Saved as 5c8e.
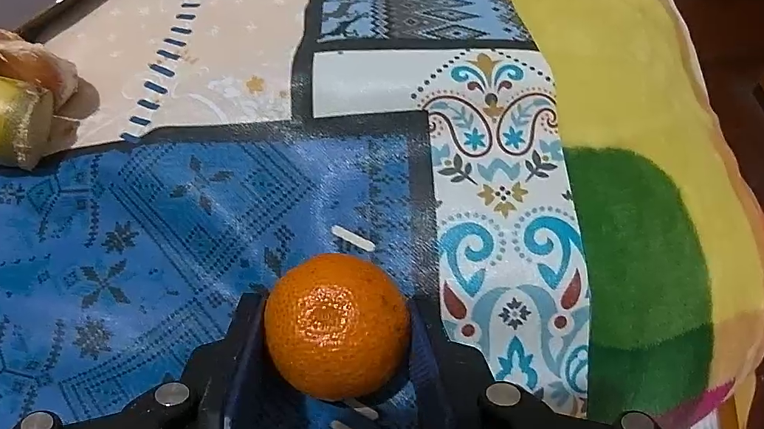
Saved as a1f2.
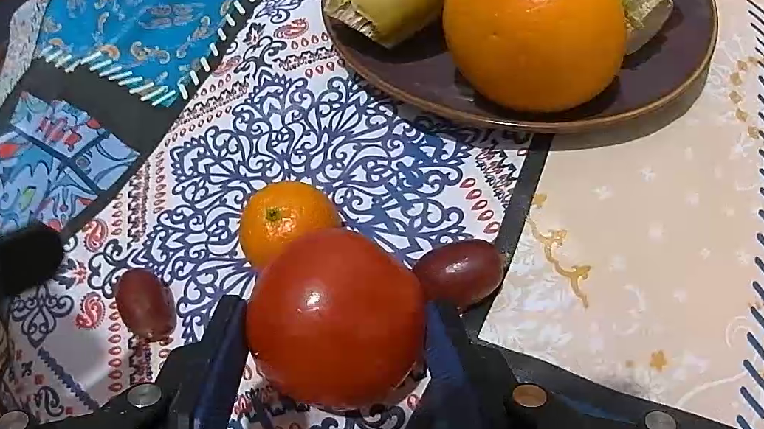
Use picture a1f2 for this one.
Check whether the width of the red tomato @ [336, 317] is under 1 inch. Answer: no
